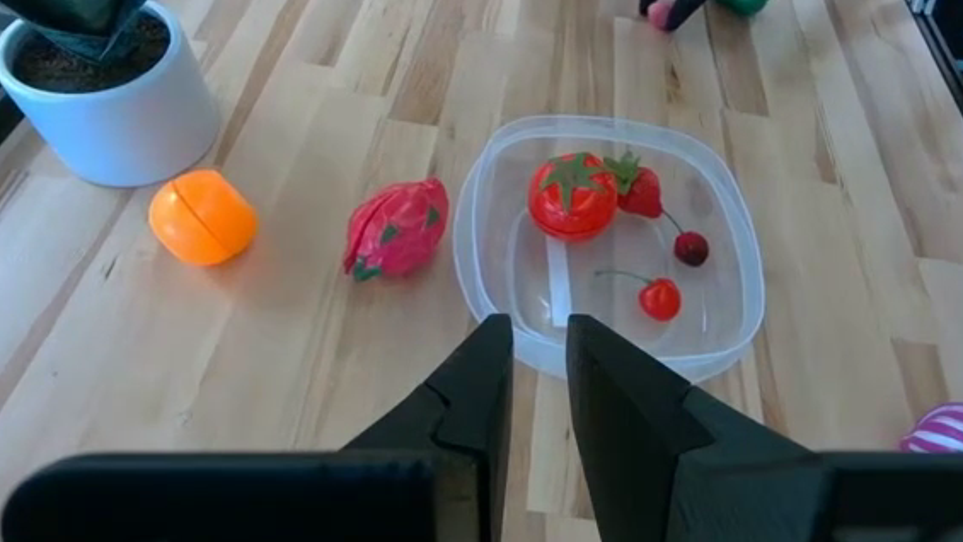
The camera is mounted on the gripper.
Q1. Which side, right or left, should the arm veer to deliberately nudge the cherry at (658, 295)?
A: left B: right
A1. B: right

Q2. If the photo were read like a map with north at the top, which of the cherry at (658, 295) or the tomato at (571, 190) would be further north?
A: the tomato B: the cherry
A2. A: the tomato

